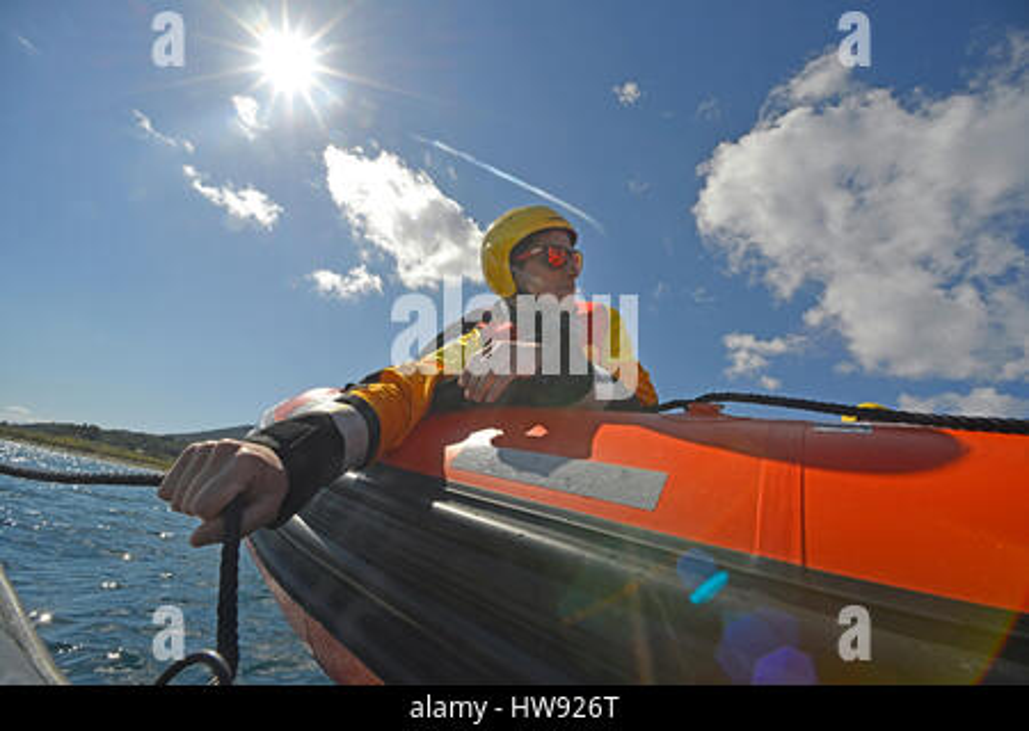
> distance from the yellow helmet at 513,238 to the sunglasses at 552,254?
Approx. 0.11 m.
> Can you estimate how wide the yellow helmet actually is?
Approx. 0.21 m.
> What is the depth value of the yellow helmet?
Approx. 1.28 m.
